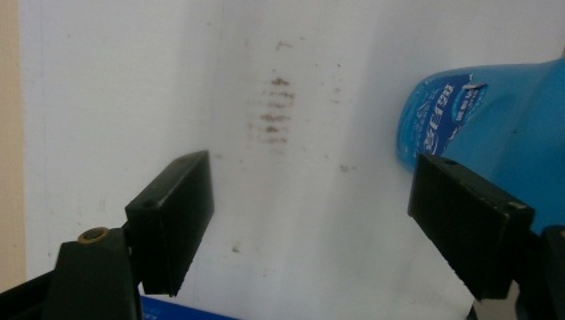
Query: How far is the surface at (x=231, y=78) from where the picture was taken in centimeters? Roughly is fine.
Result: 27
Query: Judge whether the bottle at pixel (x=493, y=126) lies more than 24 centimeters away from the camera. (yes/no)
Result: No
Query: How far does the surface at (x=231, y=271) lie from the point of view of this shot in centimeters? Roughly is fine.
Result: 32
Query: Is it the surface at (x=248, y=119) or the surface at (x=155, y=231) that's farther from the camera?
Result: surface at (x=248, y=119)
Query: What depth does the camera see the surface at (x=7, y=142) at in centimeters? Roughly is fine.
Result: 31
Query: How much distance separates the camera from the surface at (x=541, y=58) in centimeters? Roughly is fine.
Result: 25
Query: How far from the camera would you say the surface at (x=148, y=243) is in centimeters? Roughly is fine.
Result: 7
